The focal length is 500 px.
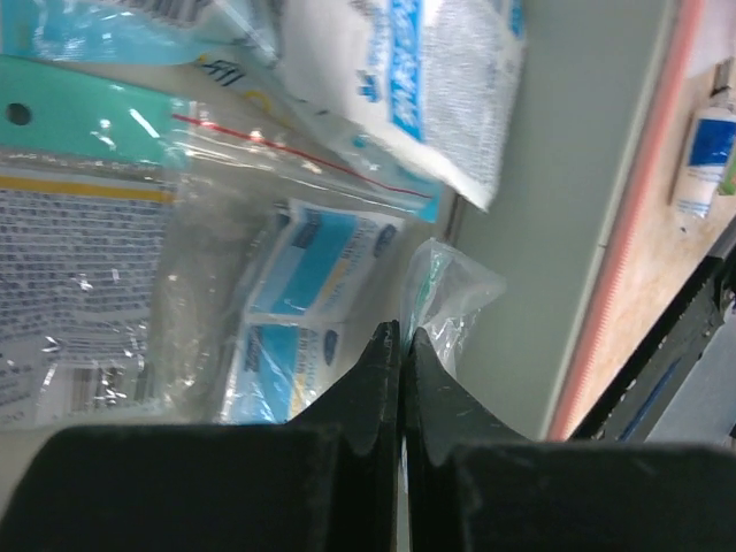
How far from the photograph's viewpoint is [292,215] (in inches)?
6.21

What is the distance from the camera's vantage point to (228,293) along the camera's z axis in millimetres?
162

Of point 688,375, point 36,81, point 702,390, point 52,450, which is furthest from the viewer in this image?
point 702,390

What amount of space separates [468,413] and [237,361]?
0.343 feet

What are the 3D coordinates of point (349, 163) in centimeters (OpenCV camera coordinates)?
(-0.6, -3.7, 16.5)

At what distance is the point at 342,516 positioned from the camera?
0.126ft

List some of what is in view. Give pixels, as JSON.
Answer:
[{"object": "crumpled clear packet", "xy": [449, 286]}]

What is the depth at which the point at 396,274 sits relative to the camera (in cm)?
20.2

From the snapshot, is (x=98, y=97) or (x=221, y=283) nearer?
(x=98, y=97)

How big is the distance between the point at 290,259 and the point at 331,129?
4.4 cm

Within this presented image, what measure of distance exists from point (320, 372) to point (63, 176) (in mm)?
107

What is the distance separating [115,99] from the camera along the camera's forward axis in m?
0.128

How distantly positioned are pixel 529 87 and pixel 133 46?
0.483 feet

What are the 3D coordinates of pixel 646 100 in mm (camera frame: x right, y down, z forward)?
(98, -62, 168)

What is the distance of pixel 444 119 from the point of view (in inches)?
6.23

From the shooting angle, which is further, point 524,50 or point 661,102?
point 524,50

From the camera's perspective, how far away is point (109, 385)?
143 millimetres

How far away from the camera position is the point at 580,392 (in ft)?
0.635
